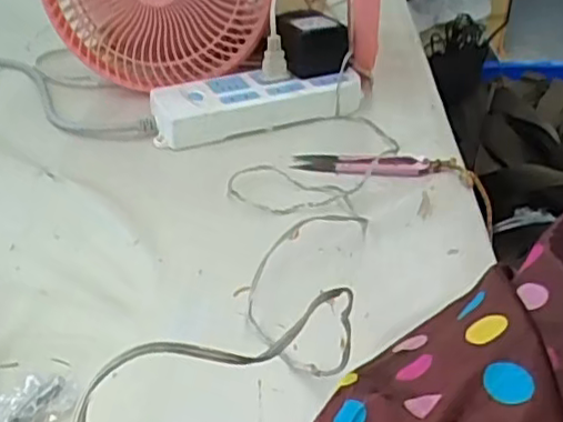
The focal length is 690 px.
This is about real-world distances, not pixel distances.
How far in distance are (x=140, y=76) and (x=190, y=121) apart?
0.118m

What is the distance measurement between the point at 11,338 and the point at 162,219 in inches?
5.29

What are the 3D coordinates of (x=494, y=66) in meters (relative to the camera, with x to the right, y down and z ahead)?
(0.389, -0.265, 1.275)

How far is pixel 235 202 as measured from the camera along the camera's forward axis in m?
0.494

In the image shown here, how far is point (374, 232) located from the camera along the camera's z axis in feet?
1.474

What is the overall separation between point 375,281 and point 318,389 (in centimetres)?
9.7

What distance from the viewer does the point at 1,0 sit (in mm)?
957

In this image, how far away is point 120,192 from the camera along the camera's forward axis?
1.660ft

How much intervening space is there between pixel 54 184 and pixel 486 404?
38.1 cm

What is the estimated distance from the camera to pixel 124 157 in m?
0.553

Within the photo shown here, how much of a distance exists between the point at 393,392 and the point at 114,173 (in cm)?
33.0

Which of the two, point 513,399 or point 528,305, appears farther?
point 528,305

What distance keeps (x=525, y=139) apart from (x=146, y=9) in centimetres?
59.5

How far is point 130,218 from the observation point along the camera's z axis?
474mm

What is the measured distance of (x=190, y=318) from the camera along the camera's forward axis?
39.5cm

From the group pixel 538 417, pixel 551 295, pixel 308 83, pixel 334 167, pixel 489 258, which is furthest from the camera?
pixel 308 83

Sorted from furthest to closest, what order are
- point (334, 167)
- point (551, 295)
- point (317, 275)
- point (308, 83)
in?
1. point (308, 83)
2. point (334, 167)
3. point (317, 275)
4. point (551, 295)

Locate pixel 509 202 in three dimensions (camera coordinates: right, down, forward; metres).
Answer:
(0.273, -0.010, 0.838)

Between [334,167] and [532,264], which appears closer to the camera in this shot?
[532,264]

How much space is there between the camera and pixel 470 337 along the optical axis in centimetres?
28.1

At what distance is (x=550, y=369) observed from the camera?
0.257 metres

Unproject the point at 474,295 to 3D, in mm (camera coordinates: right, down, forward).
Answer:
(88, 39, 318)
